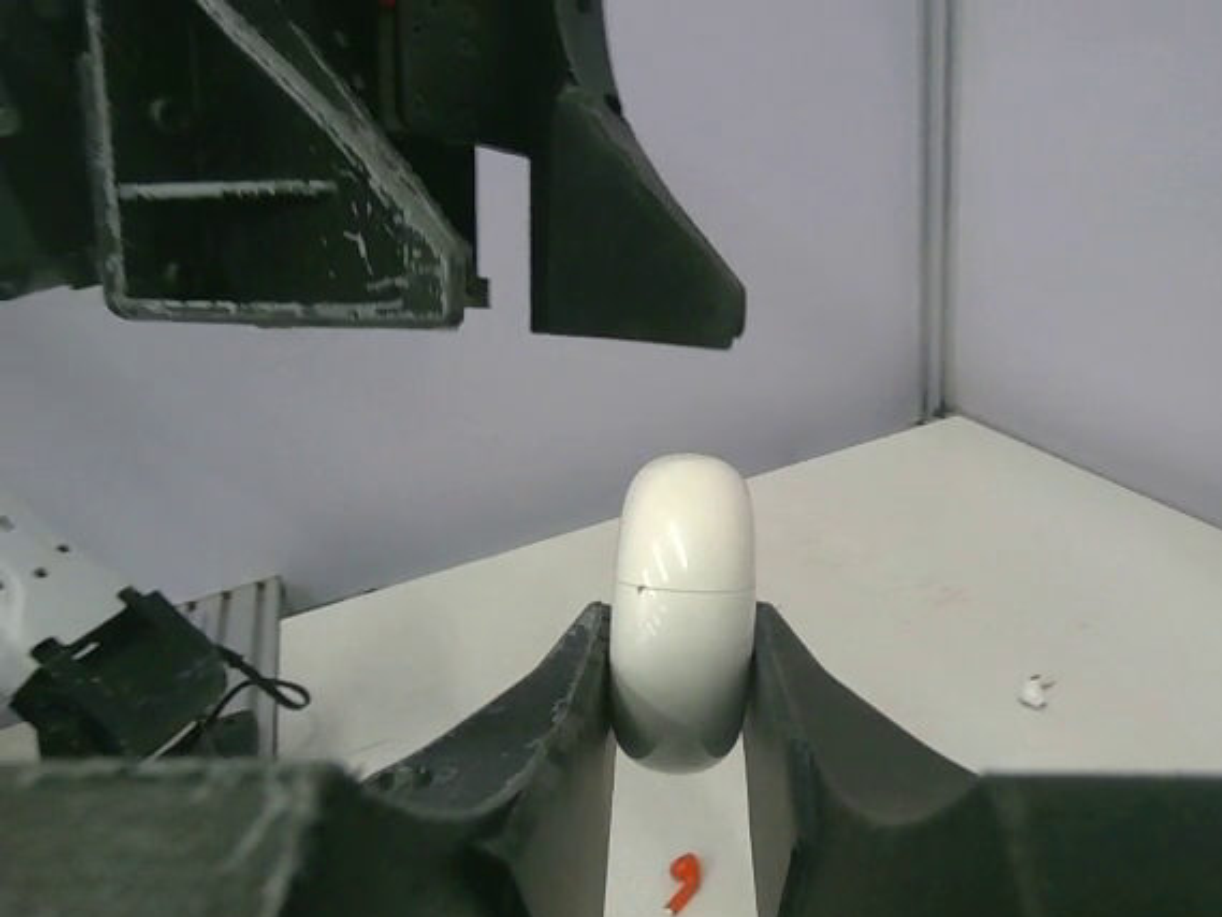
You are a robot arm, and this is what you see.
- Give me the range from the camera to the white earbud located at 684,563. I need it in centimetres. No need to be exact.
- Its depth is about 11 cm.
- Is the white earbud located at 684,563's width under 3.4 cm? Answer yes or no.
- Yes
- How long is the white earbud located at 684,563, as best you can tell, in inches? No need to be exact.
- Around 2 in, longest side.
